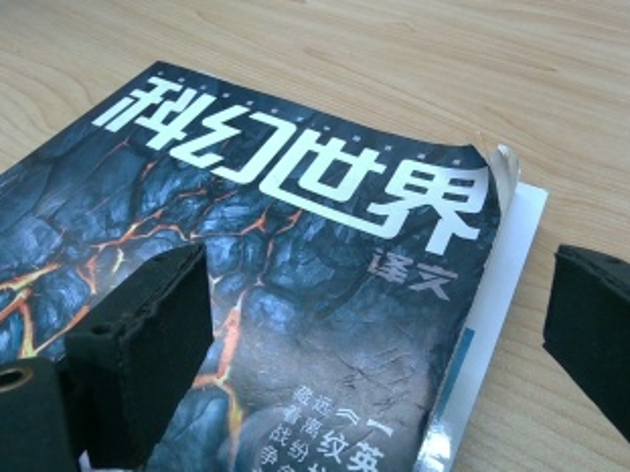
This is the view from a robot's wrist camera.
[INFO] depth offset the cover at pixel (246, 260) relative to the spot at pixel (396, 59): -12cm
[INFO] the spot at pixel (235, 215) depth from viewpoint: 16cm
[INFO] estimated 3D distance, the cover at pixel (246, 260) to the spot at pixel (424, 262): 6cm
